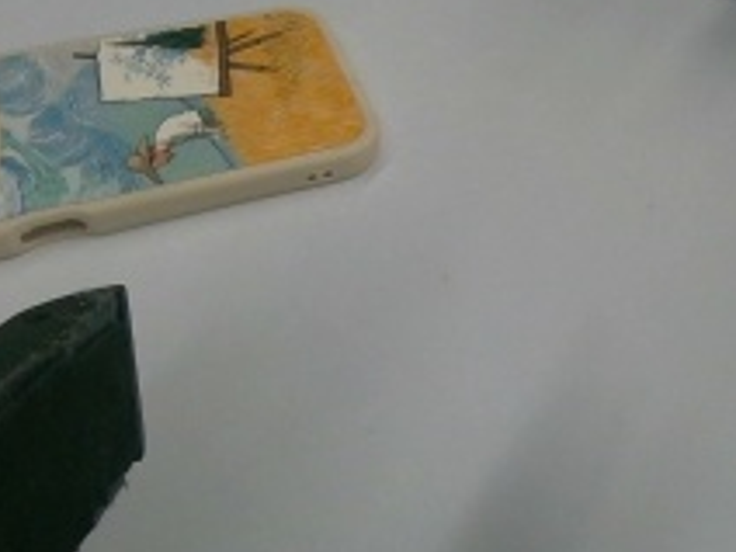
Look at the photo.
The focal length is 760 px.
the surface at [730, 460] vs the surface at [484, 171] farther ... The surface at [484, 171]
the surface at [359, 53] → the surface at [109, 525] length ... 18 cm
viewer distance to the surface at [525, 439] ... 19 cm
measured depth of the surface at [109, 525] ... 18 cm
the surface at [338, 203] depth value ... 24 cm
the surface at [439, 376] distance to camera ... 20 cm
the surface at [359, 53] z-depth ... 28 cm
